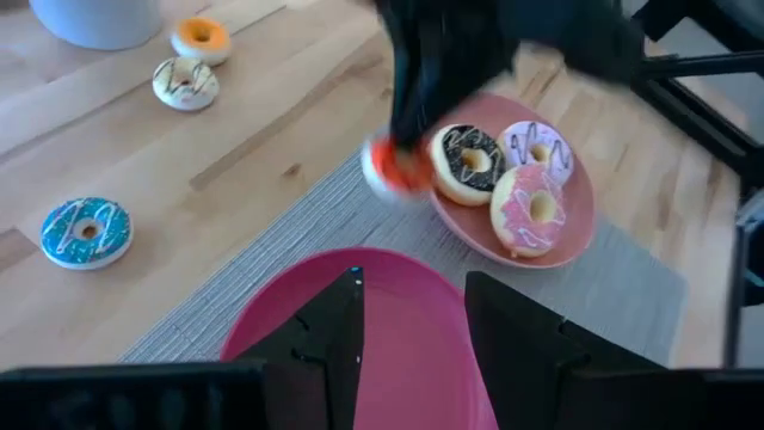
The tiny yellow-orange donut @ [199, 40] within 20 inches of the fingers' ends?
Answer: Yep.
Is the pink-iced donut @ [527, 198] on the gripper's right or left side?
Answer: Right.
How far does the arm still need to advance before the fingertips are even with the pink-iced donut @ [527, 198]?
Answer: 22.6 centimetres.
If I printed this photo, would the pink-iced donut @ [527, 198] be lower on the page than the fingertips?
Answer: Nope.
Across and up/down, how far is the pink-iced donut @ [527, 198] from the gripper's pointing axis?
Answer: Right: 11.3 centimetres, then down: 4.3 centimetres.
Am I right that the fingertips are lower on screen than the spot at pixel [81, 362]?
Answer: Nope.
